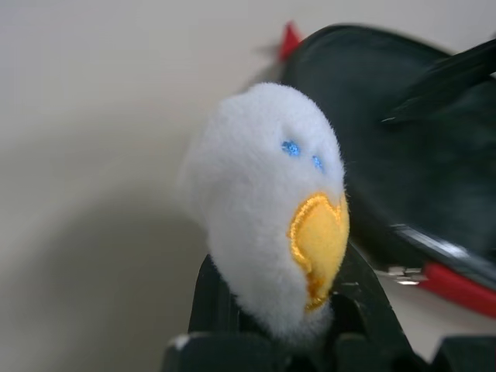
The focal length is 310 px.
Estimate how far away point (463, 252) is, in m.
0.112
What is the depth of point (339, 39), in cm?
18.9
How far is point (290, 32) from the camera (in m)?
0.200
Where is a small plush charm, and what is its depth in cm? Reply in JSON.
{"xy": [260, 177], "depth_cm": 6.0}
